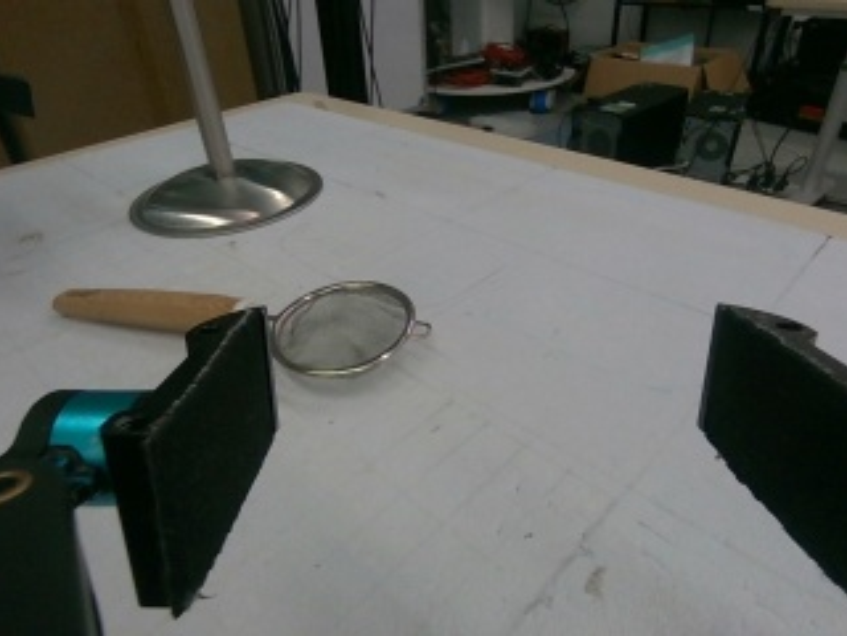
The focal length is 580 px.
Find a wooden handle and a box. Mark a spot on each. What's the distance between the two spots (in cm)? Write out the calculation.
Wooden handle: pixel (133, 308), depth ≈ 29.5 cm
Box: pixel (618, 72), depth ≈ 262.8 cm
Offset in the image plane ≈ 151.2 cm
Depth offset = 262.8 - 29.5 = 233.3 cm
Straight-line distance = √(offset in the image plane² + depth offset²) = √(151.2² + 233.3²) = 278.0 cm
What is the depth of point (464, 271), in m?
0.34
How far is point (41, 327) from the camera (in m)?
0.31
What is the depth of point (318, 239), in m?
0.39
